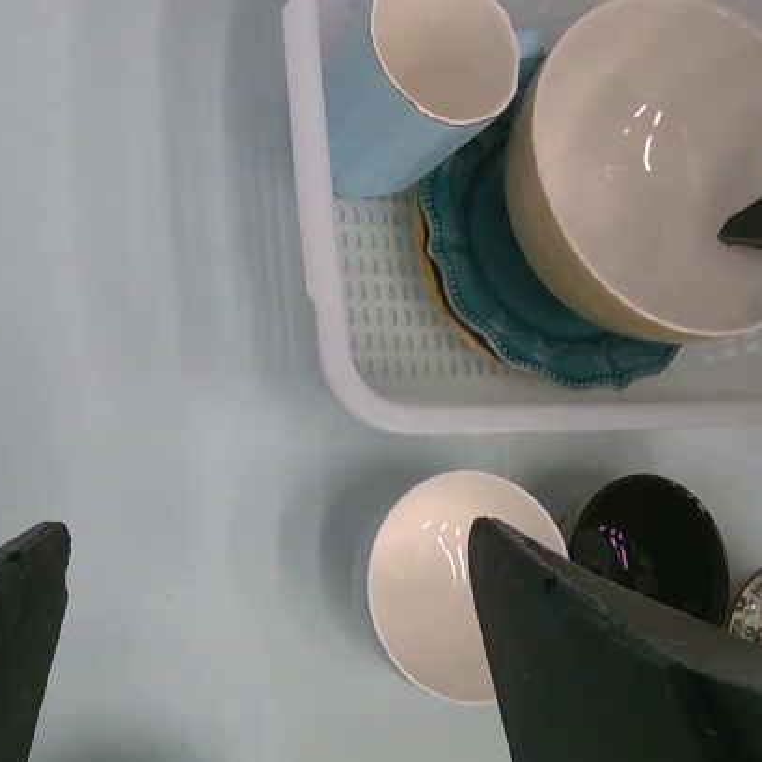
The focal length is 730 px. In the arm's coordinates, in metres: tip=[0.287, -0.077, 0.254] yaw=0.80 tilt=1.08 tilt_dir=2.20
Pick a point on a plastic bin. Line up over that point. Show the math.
Plastic bin: pixel (401, 369)
Spot straight below the gripper: (136, 562)
Offset right in the image ≈ 0.151 m
Offset up in the image ≈ 0.113 m
Image right, in the arm's axes = (cos(yaw), sin(yaw)) = (cos(0.80), sin(0.80)) = (0.697, 0.717)
Image up, in the arm's axes = (-sin(yaw), cos(yaw)) = (-0.717, 0.697)
Move = offset right × image right + offset up × image up = 0.151 × (0.697, 0.717) + 0.113 × (-0.717, 0.697) = (0.024, 0.187) m
Goal = tip + move = (0.287, -0.077) + (0.024, 0.187) = (0.311, 0.110) m
Length of the move = √(0.024² + 0.187²) = 0.189 m
Lined up to begin with (within 0.02 m)? 0.189 ≥ 0.02, so no
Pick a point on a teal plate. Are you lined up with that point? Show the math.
Teal plate: pixel (496, 295)
Spot straight below the gripper: (136, 562)
Offset right in the image ≈ 0.205 m
Offset up in the image ≈ 0.157 m
Image right, in the arm's axes = (cos(yaw), sin(yaw)) = (cos(0.80), sin(0.80)) = (0.697, 0.717)
Image up, in the arm's axes = (-sin(yaw), cos(yaw)) = (-0.717, 0.697)
Move = offset right × image right + offset up × image up = 0.205 × (0.697, 0.717) + 0.157 × (-0.717, 0.697) = (0.030, 0.256) m
Goal = tip + move = (0.287, -0.077) + (0.030, 0.256) = (0.317, 0.179) m
Length of the move = √(0.030² + 0.256²) = 0.258 m
Lined up (within 0.02 m)? 0.258 ≥ 0.02, so no
